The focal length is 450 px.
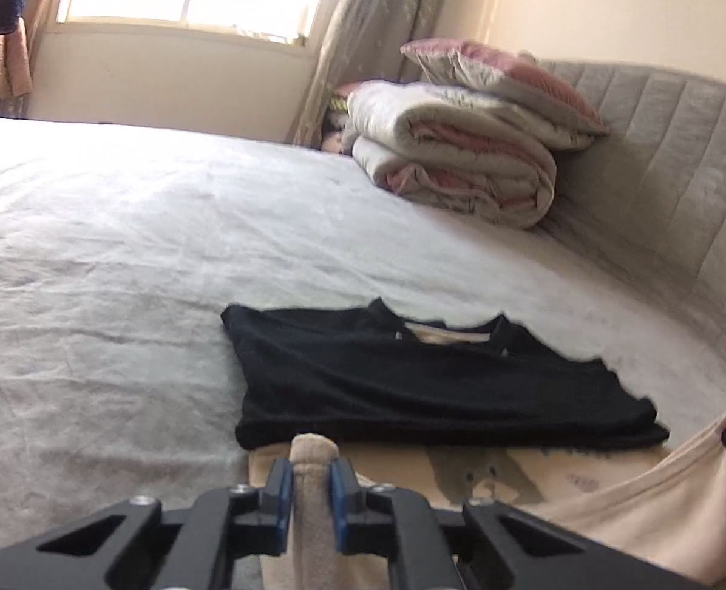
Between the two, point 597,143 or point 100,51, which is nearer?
point 597,143

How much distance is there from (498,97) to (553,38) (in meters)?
0.763

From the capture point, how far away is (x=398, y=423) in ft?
0.838

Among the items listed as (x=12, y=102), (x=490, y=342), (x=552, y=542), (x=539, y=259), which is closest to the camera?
(x=552, y=542)

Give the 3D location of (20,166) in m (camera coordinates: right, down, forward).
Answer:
(-0.601, -0.262, 0.627)

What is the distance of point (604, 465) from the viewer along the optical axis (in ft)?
0.989

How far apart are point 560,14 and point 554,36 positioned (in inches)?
4.58

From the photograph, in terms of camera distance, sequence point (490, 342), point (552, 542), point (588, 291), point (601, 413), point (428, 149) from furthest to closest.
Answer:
point (428, 149)
point (588, 291)
point (490, 342)
point (601, 413)
point (552, 542)

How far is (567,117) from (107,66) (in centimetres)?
218.0

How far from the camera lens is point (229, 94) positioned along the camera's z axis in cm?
223.6

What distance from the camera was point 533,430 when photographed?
29.7 centimetres

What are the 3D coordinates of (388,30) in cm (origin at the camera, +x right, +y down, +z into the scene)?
(18.8, -152.0, 228.3)

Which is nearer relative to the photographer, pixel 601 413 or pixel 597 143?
pixel 601 413

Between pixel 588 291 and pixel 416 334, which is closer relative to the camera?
pixel 416 334

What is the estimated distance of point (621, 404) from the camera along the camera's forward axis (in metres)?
0.377

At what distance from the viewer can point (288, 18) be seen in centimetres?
226.9

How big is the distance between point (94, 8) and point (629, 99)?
8.363 feet

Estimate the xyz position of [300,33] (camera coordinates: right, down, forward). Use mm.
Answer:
(-306, -1508, 2271)

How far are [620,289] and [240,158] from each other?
3.070 feet

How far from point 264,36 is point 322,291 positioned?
2.341 metres

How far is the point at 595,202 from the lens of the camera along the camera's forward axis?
1.152 meters

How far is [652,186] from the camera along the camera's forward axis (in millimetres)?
999

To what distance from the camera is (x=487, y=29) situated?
1.924m
